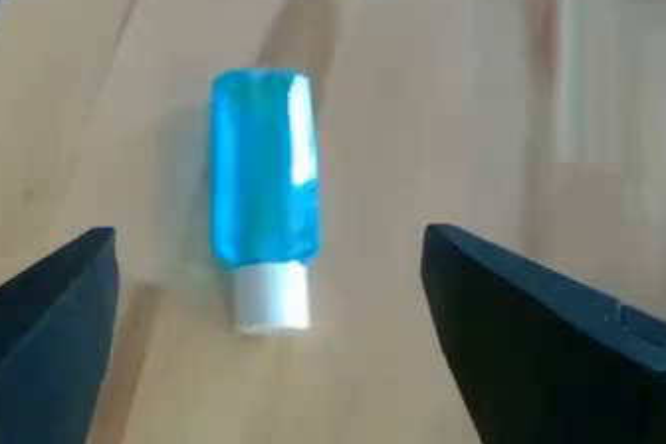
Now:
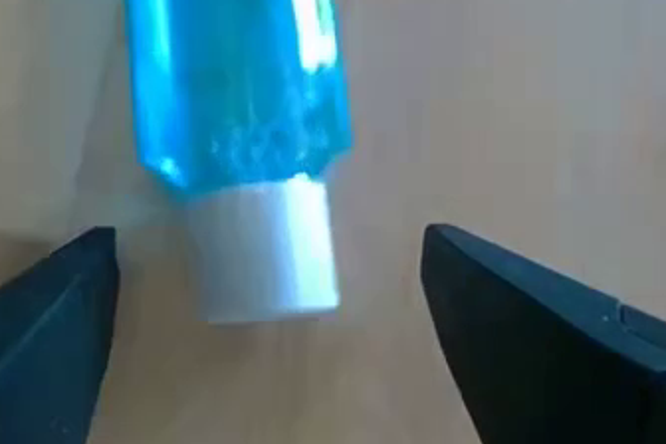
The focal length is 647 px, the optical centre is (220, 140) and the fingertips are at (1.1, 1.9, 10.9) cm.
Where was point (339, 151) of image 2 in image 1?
[315, 252]
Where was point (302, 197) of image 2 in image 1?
[292, 272]
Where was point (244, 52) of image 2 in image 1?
[271, 197]
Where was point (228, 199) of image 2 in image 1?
[254, 270]
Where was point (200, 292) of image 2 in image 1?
[233, 318]
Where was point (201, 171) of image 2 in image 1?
[242, 254]
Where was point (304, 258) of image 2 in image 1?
[290, 303]
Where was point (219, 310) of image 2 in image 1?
[240, 328]
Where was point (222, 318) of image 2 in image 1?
[242, 332]
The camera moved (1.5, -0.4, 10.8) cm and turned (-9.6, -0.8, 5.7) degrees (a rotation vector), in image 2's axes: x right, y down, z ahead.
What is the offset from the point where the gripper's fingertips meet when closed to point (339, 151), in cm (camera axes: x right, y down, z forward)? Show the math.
Same point in image 1: (315, 252)
Lens distortion: small
Without the rotation = (315, 252) rotated by (9.6, 0.8, -5.7) degrees = (328, 133)
Shift in y = 133 - 151 = -18 px
Pixels from centre = 133 - 140 = -7 px
Depth = (focal length * move down - pixels from centre * move ahead) / shift = (647 * (-0.4) - (-7) * 10.8) / (-18) = (-258.8 - (-75.6)) / (-18) = -183.2 / (-18) = 10.2 cm
Right of the camera = (x - centre x) * depth / focal length = (339 - 220) * 10.2 / 647 = 1.9 cm
Down from the camera = (y - centre y) * depth / focal length = (151 - 140) * 10.2 / 647 = 0.2 cm
Offset = (right, down, depth) - fingertips = (1.9, 0.2, 10.2) - (1.1, 1.9, 10.9) = (0.8, -1.7, -0.7) cm
Between the fingers? no
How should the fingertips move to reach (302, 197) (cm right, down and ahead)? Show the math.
Same point in image 1: (292, 272)
Lens distortion: small
Without the rotation = (292, 272) rotated by (9.6, 0.8, -5.7) degrees = (307, 154)
Shift in y = 154 - 197 = -43 px
Pixels from centre = 154 - 140 = 14 px
Depth = (focal length * move down - pixels from centre * move ahead) / shift = (647 * (-0.4) - 14 * 10.8) / (-43) = (-258.8 - 151.2) / (-43) = -410 / (-43) = 9.5 cm
Right of the camera = (x - centre x) * depth / focal length = (302 - 220) * 9.5 / 647 = 1.2 cm
Down from the camera = (y - centre y) * depth / focal length = (197 - 140) * 9.5 / 647 = 0.8 cm
Offset = (right, down, depth) - fingertips = (1.2, 0.8, 9.5) - (1.1, 1.9, 10.9) = (0.1, -1.1, -1.4) cm
Between the fingers? maybe
